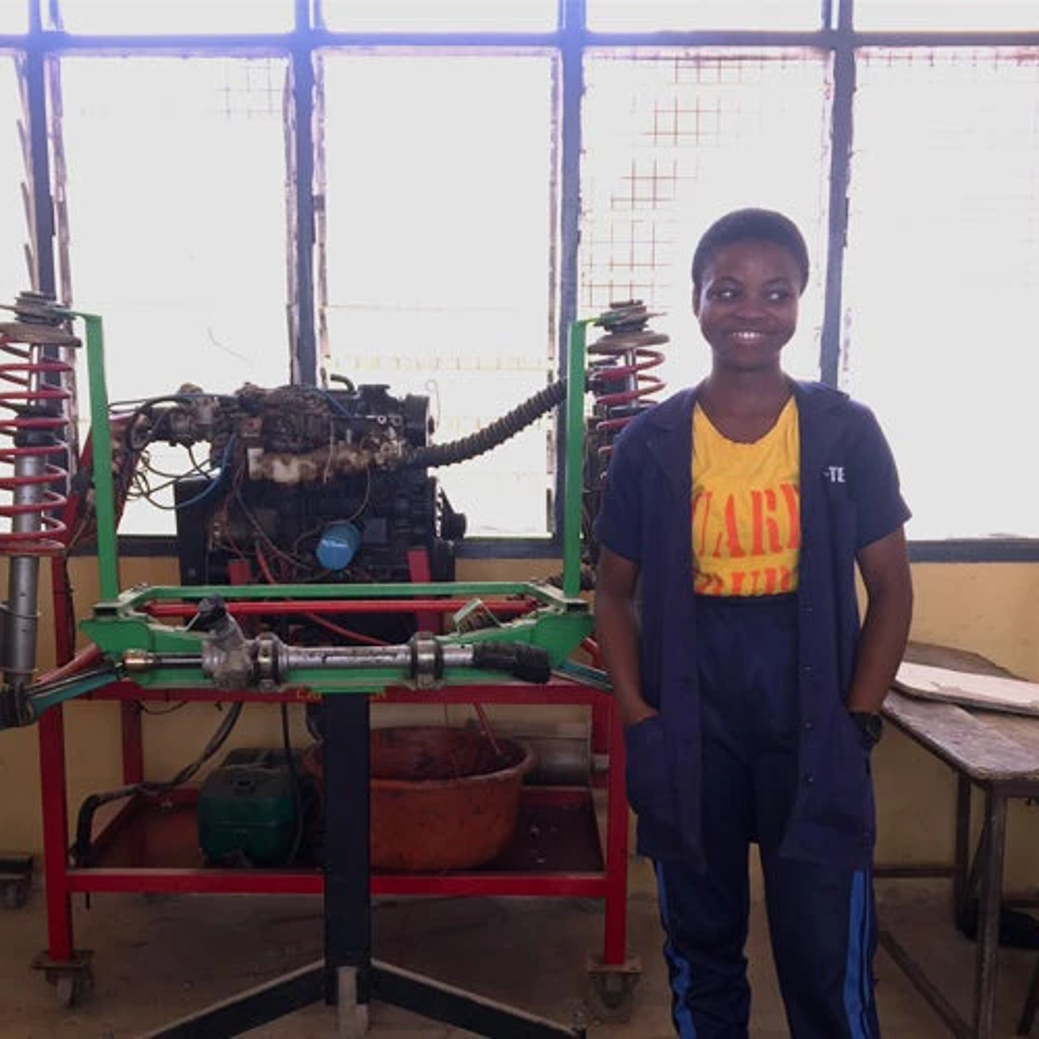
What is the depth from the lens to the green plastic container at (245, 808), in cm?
259.6
